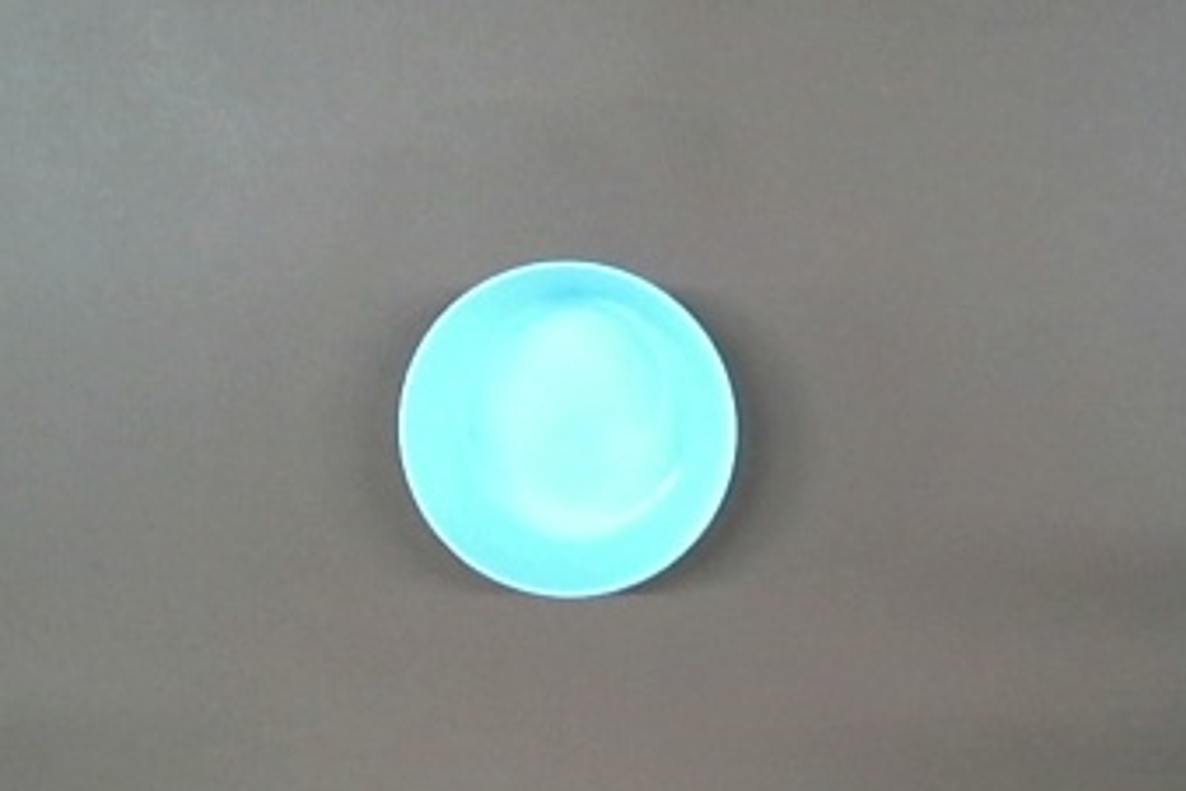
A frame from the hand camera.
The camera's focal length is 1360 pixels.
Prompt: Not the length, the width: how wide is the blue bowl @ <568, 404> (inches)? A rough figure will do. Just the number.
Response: 5

